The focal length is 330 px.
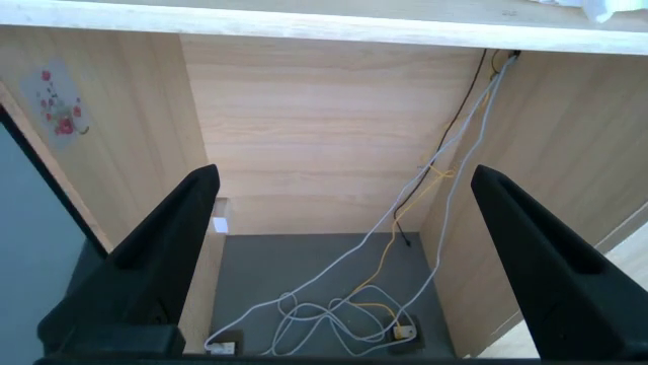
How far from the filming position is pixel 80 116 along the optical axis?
0.411 m

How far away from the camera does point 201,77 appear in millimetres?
804

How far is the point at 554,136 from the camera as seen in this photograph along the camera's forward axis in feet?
2.222

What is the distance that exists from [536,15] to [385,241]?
104.5cm

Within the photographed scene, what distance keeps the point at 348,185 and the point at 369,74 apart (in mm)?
381

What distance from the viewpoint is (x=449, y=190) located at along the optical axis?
1083 millimetres

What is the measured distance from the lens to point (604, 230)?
58.2 centimetres

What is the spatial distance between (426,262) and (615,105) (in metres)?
0.783

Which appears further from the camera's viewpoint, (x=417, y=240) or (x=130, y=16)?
(x=417, y=240)

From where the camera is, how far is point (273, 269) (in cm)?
118.4

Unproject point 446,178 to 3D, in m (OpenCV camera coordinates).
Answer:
(0.385, -0.060, 1.095)

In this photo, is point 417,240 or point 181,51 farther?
point 417,240

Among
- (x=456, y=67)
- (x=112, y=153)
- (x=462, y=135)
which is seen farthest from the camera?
(x=462, y=135)

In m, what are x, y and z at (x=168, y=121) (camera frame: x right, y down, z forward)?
(-0.313, -0.154, 0.680)

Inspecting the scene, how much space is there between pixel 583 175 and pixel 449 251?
526mm

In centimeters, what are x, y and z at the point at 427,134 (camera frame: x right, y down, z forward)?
(29.4, -18.2, 98.1)

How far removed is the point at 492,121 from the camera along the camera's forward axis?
85.7 centimetres

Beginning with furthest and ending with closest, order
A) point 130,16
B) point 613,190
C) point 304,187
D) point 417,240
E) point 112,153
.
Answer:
point 417,240 > point 304,187 > point 613,190 > point 112,153 > point 130,16

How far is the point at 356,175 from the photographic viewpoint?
108.5cm

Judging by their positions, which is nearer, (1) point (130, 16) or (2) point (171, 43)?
(1) point (130, 16)

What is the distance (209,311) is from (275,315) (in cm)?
20.3

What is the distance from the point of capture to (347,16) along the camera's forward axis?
0.259 meters

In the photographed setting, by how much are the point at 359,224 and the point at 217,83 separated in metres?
0.703
